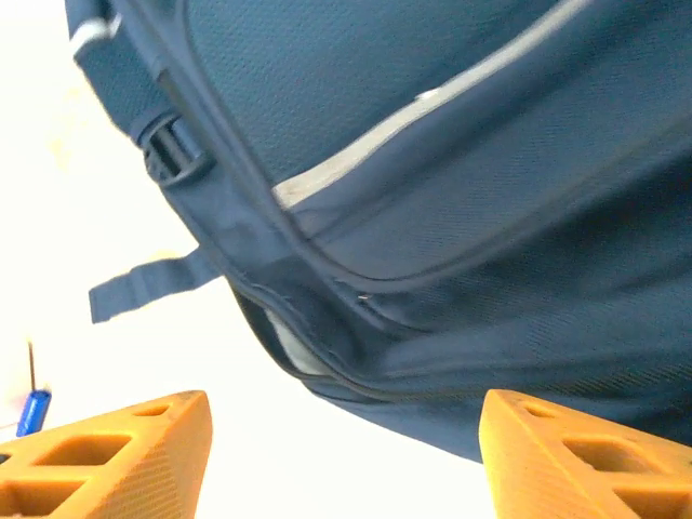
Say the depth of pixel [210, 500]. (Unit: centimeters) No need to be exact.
Around 23 centimeters.
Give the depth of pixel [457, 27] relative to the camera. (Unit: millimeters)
Around 114 millimeters.
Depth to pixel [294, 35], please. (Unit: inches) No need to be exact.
Around 5 inches.
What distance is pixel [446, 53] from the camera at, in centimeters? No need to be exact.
Around 12 centimeters.
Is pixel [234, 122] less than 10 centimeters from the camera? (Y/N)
N.
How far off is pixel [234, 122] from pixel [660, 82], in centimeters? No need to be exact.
Around 13 centimeters.
